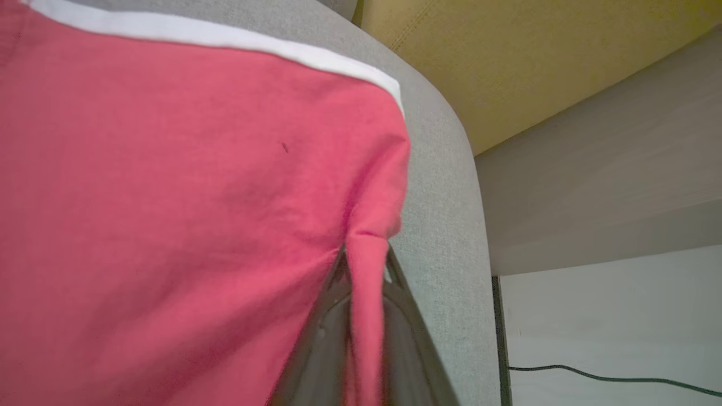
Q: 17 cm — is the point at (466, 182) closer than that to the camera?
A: No
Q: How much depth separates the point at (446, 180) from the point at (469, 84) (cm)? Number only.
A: 12.8
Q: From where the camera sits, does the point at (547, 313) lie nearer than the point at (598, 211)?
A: No
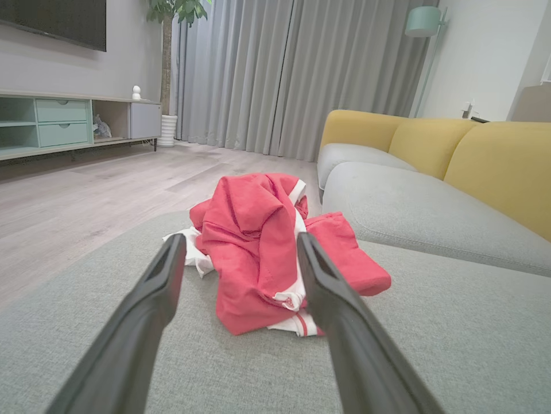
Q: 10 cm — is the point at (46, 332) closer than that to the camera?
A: No
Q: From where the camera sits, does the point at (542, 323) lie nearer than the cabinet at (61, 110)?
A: Yes
